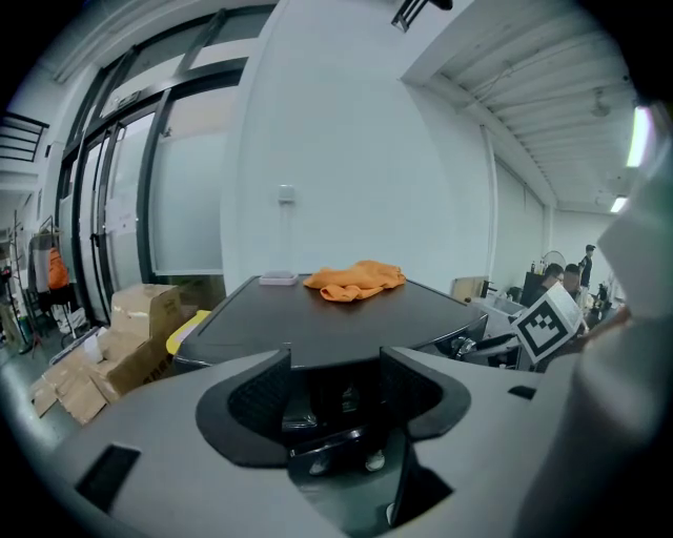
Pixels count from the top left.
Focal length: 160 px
1. Could you estimate how far the point at (426, 284) is from the camera, in cm? A rough figure will do.
115
2. camera to the point at (425, 244) distance pls
In cm, please. A rough figure will do.
108
3. what is distance of the point at (460, 229) to the camera
In cm, please. A rough figure will do.
114
4. Pick the farther one: the point at (212, 337) or the point at (469, 192).
point at (469, 192)
5. Please verify whether the lens is less than 97 cm from the point at (348, 289). Reply YES or NO.
YES
